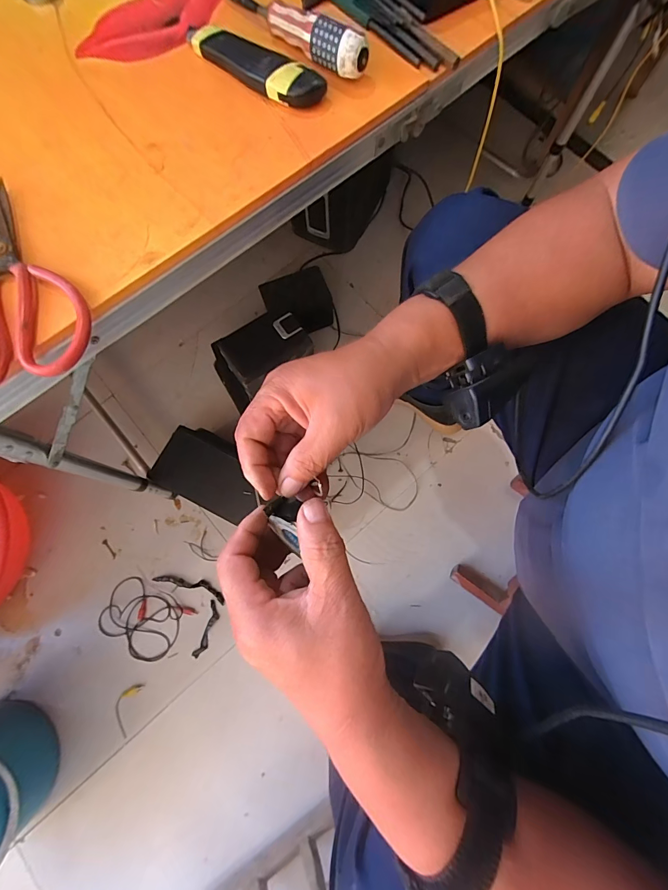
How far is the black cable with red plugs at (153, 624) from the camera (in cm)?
73.2
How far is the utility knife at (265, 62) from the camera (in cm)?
34.9
